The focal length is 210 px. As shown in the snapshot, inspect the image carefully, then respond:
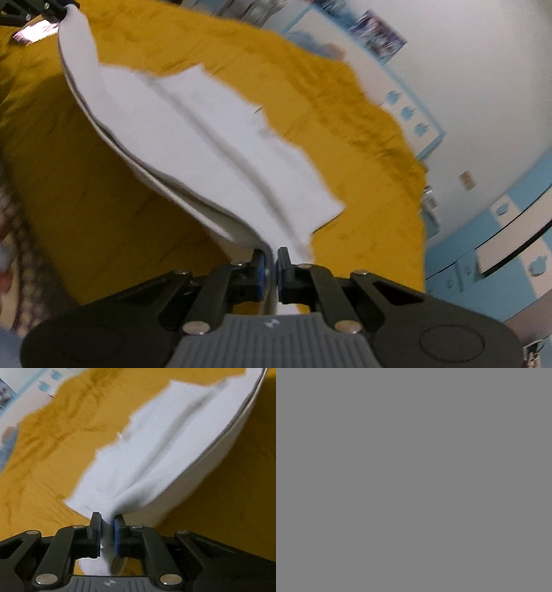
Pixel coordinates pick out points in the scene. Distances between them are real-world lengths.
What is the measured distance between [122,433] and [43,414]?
47.48 inches

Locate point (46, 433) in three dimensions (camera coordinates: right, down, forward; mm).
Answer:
(-697, -357, 1483)

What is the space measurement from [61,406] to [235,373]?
142.0cm

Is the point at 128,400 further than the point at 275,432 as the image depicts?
Yes

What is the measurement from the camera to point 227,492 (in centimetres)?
32.2

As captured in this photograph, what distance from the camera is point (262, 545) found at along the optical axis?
23.8cm

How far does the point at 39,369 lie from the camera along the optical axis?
1.833 m

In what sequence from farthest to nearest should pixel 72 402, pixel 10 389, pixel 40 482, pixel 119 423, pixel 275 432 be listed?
pixel 10 389 → pixel 72 402 → pixel 40 482 → pixel 119 423 → pixel 275 432

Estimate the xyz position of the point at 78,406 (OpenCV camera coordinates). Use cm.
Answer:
(-42.2, -53.0, 141.4)

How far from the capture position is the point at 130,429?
647 mm

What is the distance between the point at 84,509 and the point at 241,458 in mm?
393

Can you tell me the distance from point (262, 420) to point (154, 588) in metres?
0.406

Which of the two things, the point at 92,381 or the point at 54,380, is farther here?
the point at 54,380

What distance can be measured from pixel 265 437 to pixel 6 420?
2210mm

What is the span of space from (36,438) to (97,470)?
1.127m

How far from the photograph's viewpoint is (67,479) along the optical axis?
73.2 cm

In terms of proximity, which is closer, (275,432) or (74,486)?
(275,432)

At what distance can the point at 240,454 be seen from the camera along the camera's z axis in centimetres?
34.7

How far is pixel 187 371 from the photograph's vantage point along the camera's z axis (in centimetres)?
67.0

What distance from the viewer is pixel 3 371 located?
1.640 meters

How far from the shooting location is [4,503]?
1.019 metres

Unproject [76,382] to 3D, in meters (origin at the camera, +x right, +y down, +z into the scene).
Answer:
(-0.495, -0.824, 1.580)

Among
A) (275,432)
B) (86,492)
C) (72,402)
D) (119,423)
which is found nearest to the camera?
(275,432)
